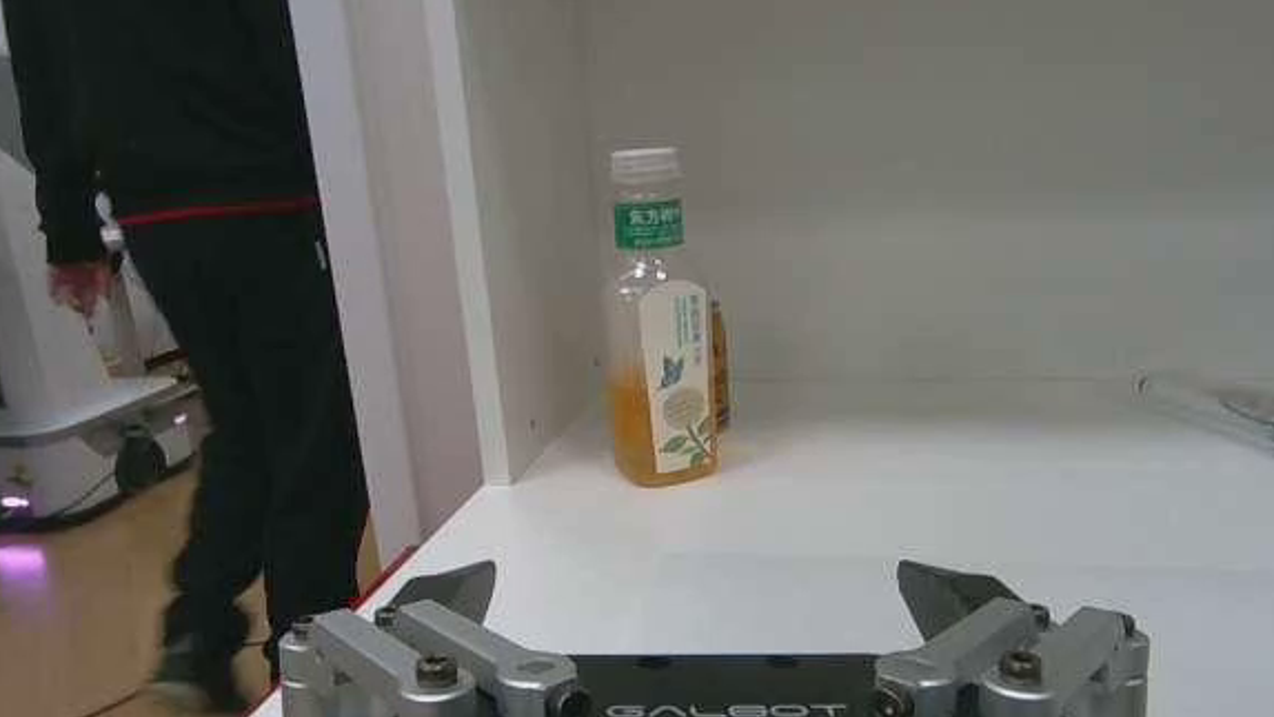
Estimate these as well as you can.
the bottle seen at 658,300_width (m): 0.06
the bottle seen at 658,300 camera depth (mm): 514
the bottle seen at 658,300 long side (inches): 8
